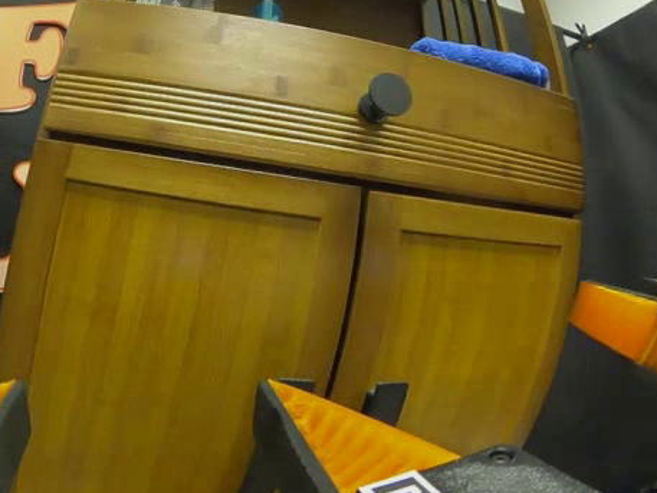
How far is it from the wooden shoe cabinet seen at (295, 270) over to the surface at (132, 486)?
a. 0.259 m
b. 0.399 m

a

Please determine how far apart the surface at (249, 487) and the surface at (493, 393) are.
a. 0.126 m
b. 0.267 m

b

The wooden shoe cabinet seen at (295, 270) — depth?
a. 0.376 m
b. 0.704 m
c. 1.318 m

a

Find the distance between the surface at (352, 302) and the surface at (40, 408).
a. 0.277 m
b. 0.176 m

a

